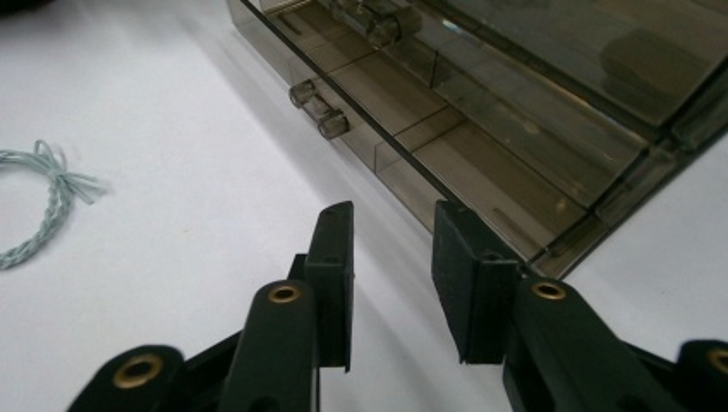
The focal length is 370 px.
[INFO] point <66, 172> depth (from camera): 17 cm
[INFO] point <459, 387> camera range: 12 cm
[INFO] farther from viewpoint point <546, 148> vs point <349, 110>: point <349, 110>
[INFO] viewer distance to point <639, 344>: 13 cm
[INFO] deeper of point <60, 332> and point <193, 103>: point <193, 103>
